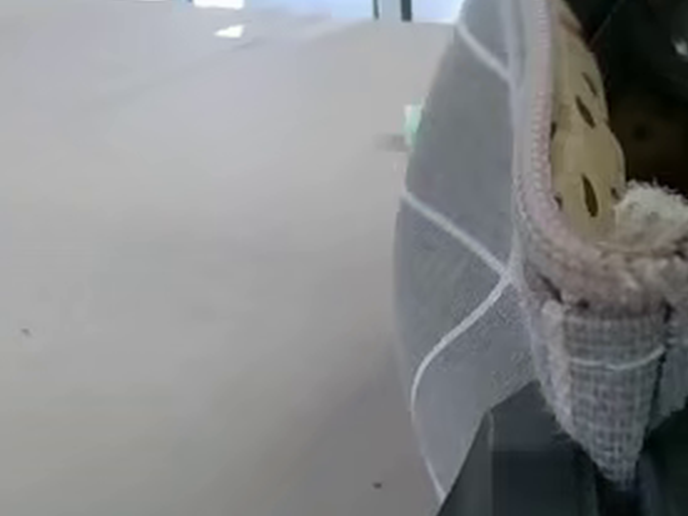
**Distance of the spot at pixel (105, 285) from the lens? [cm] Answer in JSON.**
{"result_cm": 28.1}

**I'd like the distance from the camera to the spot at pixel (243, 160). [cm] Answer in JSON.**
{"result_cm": 38.5}

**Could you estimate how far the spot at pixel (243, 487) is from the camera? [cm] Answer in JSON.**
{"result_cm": 18.9}

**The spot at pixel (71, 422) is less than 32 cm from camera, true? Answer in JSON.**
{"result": true}

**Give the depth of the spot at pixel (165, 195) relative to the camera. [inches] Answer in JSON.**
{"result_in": 13.7}

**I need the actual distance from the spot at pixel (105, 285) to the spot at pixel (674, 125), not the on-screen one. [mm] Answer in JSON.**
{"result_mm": 167}

